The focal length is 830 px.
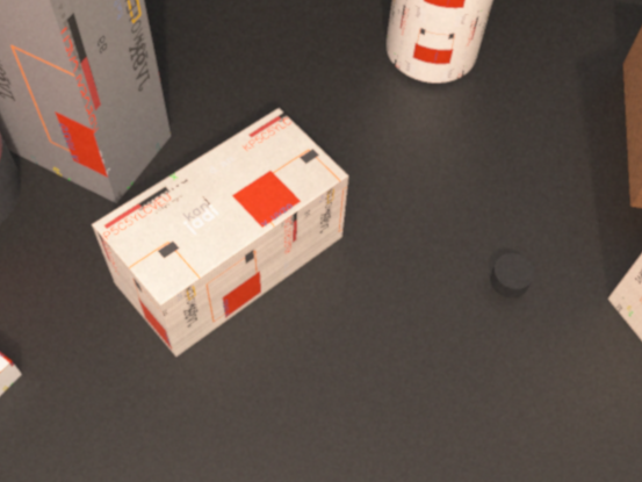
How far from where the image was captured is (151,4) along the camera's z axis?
0.618m

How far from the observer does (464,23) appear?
1.767 ft

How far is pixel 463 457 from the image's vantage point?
17.83 inches

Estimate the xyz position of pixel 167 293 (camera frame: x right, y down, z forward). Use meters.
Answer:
(-0.077, 0.026, 0.422)

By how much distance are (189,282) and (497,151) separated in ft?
0.805

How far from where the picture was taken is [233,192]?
0.455m

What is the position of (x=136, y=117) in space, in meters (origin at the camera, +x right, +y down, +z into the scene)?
(-0.110, -0.074, 0.504)

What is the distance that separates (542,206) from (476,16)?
0.131 metres

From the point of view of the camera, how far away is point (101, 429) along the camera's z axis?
1.493ft

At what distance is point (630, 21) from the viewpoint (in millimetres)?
630

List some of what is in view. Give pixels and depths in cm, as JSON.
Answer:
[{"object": "box", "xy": [224, 229], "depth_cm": 44.3}]

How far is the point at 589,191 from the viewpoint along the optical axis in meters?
0.548

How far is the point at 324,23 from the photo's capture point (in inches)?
24.23
